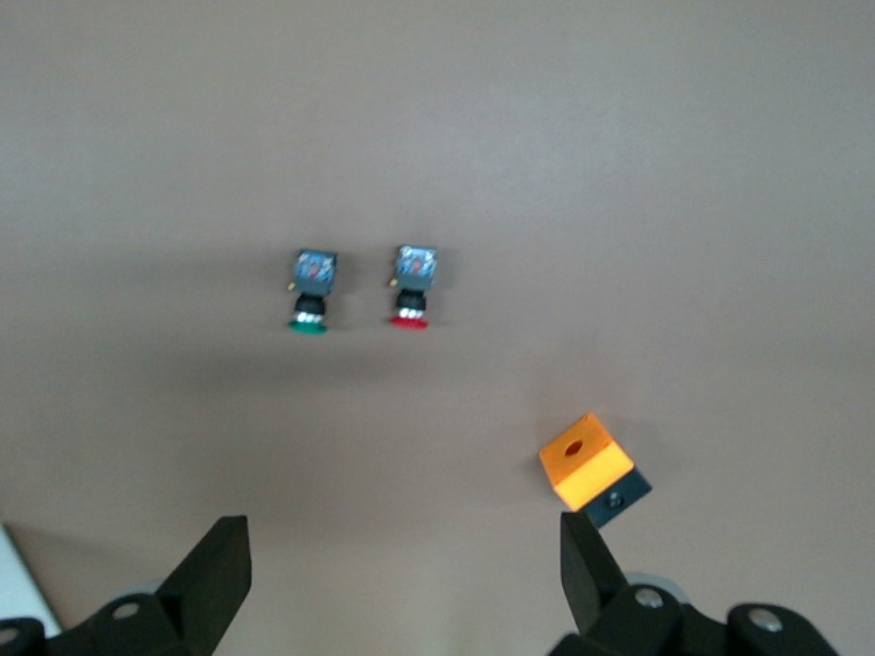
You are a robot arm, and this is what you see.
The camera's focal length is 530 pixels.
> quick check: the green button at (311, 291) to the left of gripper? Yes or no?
yes
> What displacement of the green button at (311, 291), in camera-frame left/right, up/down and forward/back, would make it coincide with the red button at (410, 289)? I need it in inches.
3.7 to the right, 0.1 up and 0.4 forward
